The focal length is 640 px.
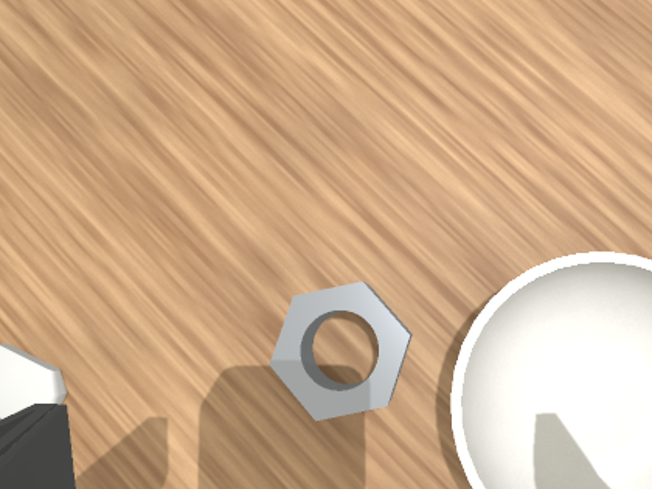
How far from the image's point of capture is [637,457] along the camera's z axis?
19.6 centimetres

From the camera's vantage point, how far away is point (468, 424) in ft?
0.628

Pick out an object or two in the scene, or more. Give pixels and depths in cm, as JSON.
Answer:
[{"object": "plug", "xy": [3, 387], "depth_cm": 23.0}, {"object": "nut", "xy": [305, 367], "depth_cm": 20.3}, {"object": "bowl", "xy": [599, 410], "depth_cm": 20.0}]

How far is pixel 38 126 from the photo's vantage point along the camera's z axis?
249 mm

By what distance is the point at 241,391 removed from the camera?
0.224 m

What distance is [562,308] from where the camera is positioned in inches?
7.97

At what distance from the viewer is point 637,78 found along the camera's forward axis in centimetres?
21.3
